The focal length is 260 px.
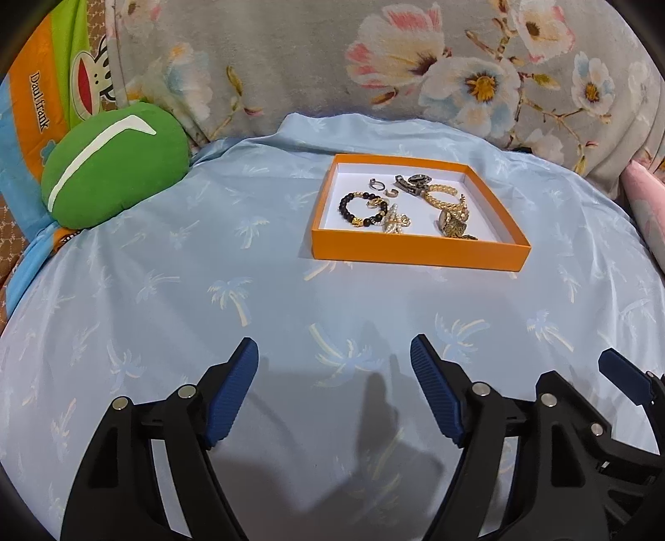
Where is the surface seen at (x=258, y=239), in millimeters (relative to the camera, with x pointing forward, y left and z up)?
(250, 75, 32)

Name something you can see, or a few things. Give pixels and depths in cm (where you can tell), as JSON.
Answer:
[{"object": "orange tray", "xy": [416, 250], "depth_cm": 20.5}, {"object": "gold chain bracelet", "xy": [441, 198]}, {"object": "gold watch", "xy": [453, 227], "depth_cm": 24.1}, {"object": "silver ring", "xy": [376, 184]}, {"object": "black bead bracelet", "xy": [360, 208]}, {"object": "floral grey blanket", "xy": [374, 63], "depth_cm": 33.7}]

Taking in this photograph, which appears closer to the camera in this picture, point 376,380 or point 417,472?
point 417,472

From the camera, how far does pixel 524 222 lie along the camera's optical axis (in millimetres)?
261

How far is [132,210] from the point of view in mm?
326

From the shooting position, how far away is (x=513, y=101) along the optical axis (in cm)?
33.2

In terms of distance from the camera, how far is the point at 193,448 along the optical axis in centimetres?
4.7

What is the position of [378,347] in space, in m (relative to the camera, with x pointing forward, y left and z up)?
(0.157, -0.029, -0.050)

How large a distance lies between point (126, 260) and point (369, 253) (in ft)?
0.907

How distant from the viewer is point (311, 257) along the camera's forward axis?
22.6 cm

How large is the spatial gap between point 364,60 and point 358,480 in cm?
53.3

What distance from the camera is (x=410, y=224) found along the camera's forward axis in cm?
26.3

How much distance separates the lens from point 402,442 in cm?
11.0

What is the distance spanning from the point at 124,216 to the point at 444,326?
0.473 meters

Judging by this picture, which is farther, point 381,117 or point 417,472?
point 381,117

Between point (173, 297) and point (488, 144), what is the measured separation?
20.15 inches

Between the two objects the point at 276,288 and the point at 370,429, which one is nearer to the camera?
the point at 370,429

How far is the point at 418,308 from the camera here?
0.180m
